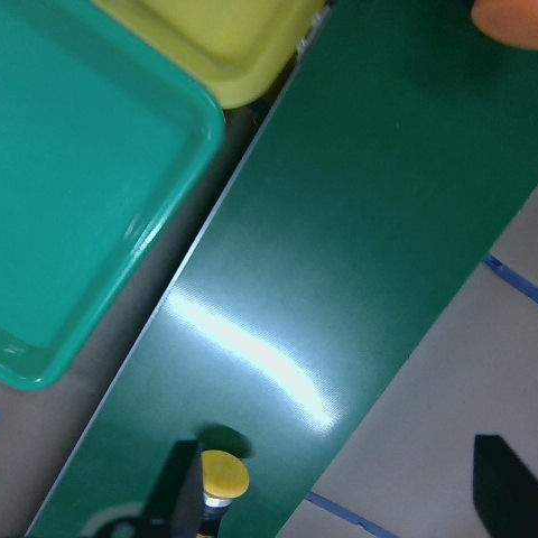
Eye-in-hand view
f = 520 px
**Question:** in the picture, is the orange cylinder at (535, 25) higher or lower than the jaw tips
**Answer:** Higher

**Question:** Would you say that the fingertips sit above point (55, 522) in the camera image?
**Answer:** Yes

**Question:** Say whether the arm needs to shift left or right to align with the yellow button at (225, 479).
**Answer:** Left

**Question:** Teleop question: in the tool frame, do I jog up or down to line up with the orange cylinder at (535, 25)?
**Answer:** Up

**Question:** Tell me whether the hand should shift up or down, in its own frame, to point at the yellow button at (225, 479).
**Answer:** Down

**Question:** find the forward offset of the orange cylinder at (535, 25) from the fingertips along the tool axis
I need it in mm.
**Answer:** About 79 mm

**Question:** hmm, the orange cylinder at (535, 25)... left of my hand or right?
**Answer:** Right

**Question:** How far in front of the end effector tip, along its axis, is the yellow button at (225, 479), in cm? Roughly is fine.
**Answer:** About 16 cm

